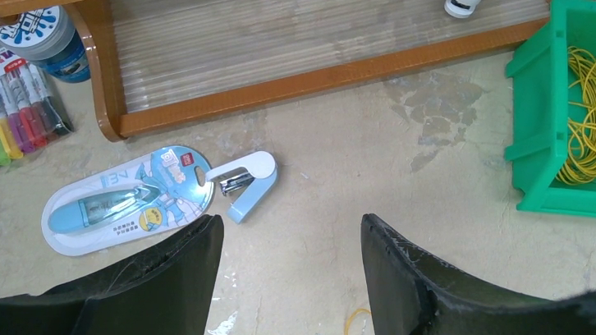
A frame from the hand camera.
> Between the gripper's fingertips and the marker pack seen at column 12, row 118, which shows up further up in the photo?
The marker pack seen at column 12, row 118
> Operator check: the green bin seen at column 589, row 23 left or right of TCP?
Right
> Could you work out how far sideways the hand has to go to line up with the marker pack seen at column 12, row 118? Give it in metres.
Left by 0.286 metres
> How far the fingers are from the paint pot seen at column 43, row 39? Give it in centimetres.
30.1 centimetres
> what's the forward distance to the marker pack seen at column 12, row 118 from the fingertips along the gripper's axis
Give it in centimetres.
18.5 centimetres
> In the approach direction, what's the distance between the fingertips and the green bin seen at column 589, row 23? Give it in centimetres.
21.9 centimetres
